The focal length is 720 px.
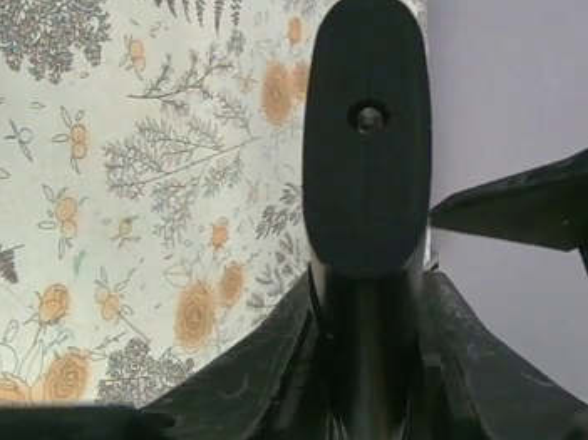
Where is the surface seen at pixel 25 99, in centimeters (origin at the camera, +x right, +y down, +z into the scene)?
(-11.5, -5.3, 32.9)

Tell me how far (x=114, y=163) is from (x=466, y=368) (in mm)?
318

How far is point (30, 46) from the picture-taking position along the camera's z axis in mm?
329

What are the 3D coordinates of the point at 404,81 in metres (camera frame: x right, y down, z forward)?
(0.013, -0.017, 0.086)

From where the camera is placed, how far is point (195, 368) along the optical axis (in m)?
0.457

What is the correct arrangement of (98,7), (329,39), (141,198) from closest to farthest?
(329,39), (98,7), (141,198)

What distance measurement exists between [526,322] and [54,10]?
715 millimetres

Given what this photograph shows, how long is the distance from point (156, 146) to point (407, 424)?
311 mm

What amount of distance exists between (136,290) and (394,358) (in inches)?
12.64

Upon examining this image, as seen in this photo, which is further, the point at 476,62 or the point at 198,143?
the point at 476,62

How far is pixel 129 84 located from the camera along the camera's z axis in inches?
15.23

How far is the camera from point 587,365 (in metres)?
0.860

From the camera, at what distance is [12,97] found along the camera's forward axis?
0.323 m

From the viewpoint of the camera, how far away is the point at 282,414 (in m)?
0.079

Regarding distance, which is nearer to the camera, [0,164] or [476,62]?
[0,164]

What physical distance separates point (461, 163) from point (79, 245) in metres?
0.603

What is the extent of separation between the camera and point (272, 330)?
106 millimetres

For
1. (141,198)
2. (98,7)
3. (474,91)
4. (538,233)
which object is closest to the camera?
(538,233)

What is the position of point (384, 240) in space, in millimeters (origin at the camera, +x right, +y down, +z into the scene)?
(11, 2, 83)

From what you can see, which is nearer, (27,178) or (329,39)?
(329,39)

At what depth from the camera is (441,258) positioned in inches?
36.23

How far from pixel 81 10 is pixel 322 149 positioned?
0.987ft

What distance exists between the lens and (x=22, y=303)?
0.337 meters
